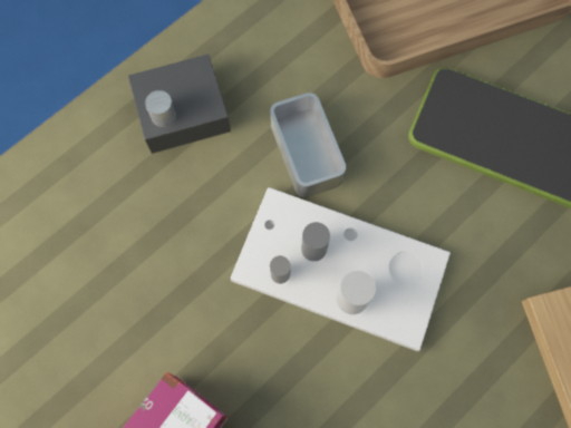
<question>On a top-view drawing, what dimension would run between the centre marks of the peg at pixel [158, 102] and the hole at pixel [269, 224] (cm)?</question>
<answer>11.3 centimetres</answer>
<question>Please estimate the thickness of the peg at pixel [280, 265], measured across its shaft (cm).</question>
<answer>1.4 centimetres</answer>
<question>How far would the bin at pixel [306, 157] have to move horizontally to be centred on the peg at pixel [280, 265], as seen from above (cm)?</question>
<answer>10.1 centimetres</answer>
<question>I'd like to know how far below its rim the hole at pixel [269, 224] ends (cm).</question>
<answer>0.8 centimetres</answer>
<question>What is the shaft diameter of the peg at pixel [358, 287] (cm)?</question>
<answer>2.3 centimetres</answer>
